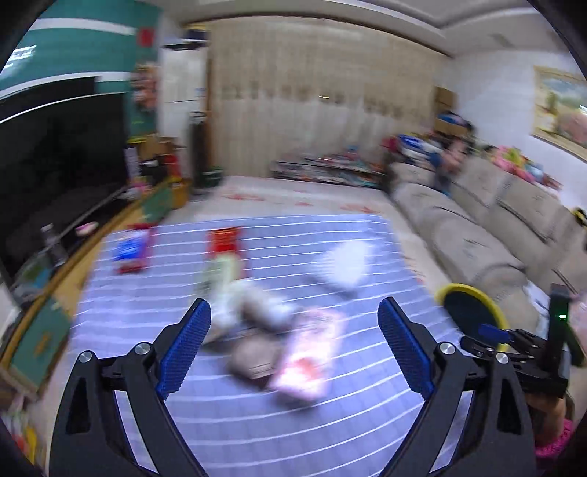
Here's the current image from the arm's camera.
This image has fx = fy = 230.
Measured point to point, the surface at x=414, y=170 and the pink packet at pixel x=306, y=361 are 229.2 centimeters apart.
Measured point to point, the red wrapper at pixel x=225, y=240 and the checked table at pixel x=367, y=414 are 34.5 centimeters apart.
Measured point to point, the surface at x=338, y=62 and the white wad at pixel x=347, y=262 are 278.1 centimeters apart.
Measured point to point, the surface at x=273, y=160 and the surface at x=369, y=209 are 145.2 centimeters apart.
